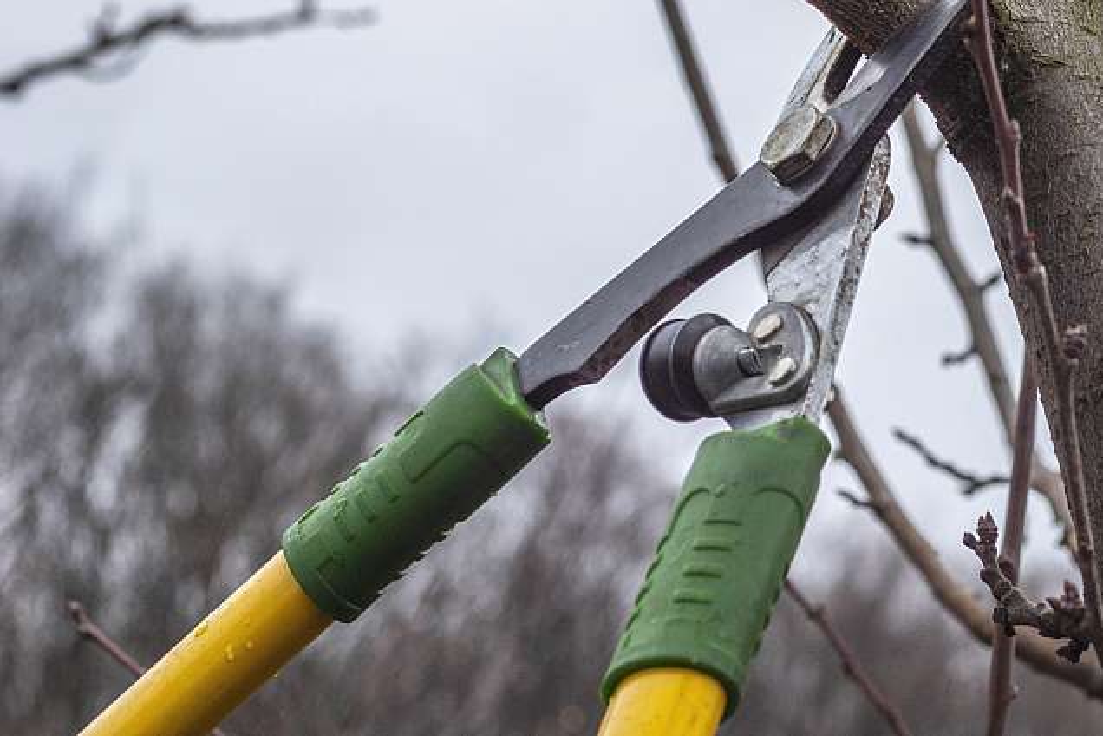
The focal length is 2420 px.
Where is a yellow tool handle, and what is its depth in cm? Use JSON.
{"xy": [665, 703], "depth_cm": 55.4}
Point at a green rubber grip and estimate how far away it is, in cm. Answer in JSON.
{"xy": [725, 554], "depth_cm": 57.7}
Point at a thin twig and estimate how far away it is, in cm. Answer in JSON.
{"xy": [1055, 337], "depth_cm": 55.0}
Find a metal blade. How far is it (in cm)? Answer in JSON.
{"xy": [758, 200], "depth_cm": 70.0}
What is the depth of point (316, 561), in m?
0.656
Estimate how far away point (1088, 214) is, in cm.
63.4
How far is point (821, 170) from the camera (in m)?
0.689
